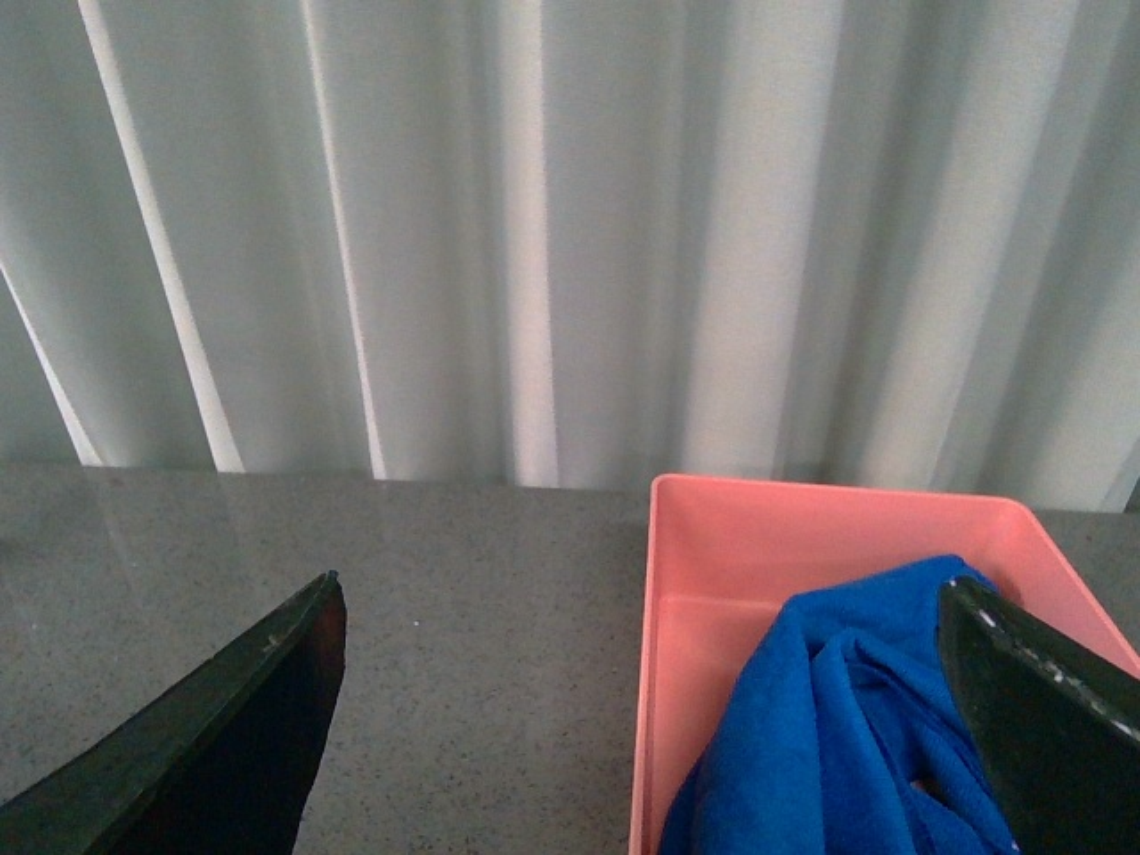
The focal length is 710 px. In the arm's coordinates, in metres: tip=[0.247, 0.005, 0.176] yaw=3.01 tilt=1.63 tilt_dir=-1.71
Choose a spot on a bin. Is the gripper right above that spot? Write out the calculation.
Bin: pixel (677, 590)
Spot straight below the gripper: below the image
Error right in the image ≈ 0.064 m
Error up in the image ≈ 0.338 m
Image right, in the arm's axes = (cos(yaw), sin(yaw)) = (cos(3.01), sin(3.01)) = (-0.991, 0.131)
Image up, in the arm's axes = (-sin(yaw), cos(yaw)) = (-0.131, -0.991)
Move = error right * image right + error up * image up = 0.064 * (-0.991, 0.131) + 0.338 * (-0.131, -0.991) = (-0.108, -0.327) m
New position = tip + move = (0.247, 0.005) + (-0.108, -0.327) = (0.139, -0.322) m
Length of the move = sqrt((-0.108)^2 + (-0.327)^2) = 0.344 m
Lined up (within 0.02 m)? 0.344 >= 0.02, so no
